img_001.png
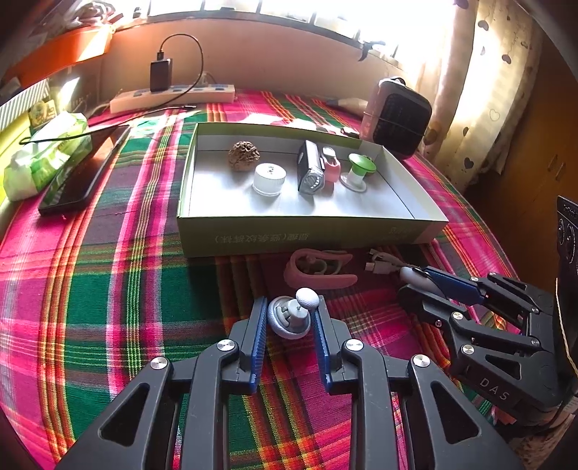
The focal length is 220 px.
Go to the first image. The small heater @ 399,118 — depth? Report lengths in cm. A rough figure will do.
Depth: 28 cm.

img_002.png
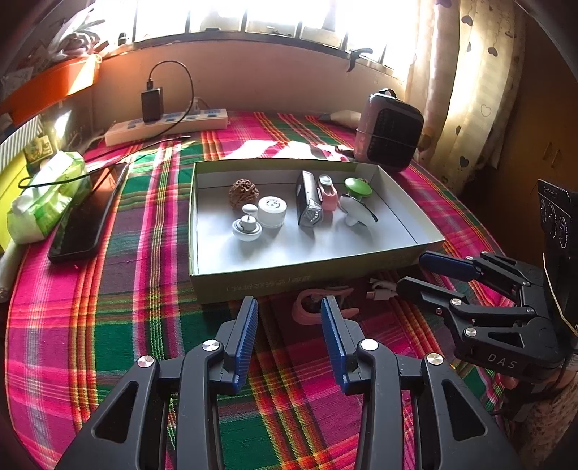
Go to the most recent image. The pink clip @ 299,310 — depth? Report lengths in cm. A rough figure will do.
About 15 cm from the camera.

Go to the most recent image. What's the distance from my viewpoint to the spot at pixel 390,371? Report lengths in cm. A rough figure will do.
The camera is 6 cm from the spot at pixel 390,371.

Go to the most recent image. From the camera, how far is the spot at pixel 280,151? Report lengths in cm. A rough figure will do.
About 33 cm.

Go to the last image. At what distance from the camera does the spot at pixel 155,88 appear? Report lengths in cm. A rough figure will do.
Roughly 29 cm.

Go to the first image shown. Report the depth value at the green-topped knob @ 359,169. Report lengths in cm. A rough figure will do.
The depth is 22 cm.

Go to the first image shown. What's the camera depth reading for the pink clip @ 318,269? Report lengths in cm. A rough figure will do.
It's roughly 14 cm from the lens.

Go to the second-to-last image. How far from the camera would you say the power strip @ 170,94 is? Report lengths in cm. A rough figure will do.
Somewhere near 29 cm.

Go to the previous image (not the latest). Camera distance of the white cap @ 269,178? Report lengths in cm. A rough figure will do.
Its depth is about 18 cm.

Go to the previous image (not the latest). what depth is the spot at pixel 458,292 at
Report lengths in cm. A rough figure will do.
13 cm or so.

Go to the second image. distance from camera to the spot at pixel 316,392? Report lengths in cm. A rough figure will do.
Maybe 12 cm.

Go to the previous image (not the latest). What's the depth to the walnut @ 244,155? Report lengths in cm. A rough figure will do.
Roughly 19 cm.

